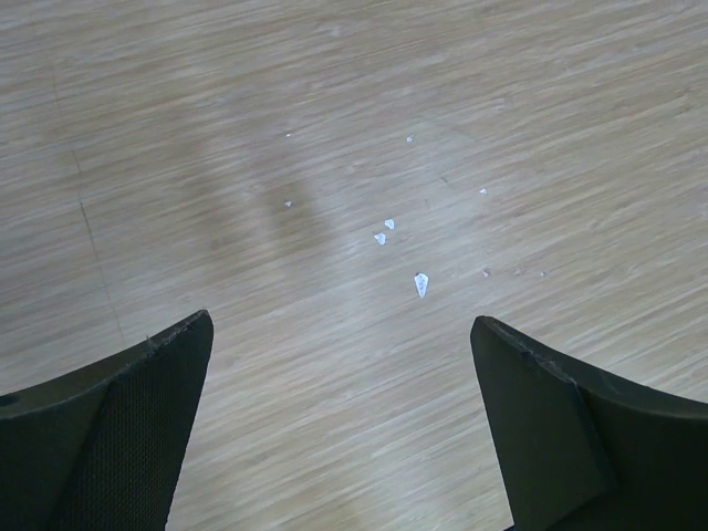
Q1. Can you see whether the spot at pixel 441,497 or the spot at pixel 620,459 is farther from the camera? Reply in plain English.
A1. The spot at pixel 441,497 is farther.

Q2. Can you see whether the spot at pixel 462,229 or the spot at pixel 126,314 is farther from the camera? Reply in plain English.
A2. The spot at pixel 462,229 is farther.

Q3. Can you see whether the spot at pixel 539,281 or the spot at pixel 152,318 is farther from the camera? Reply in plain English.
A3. The spot at pixel 539,281 is farther.

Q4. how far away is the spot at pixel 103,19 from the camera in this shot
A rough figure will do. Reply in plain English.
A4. Somewhere near 207 millimetres.

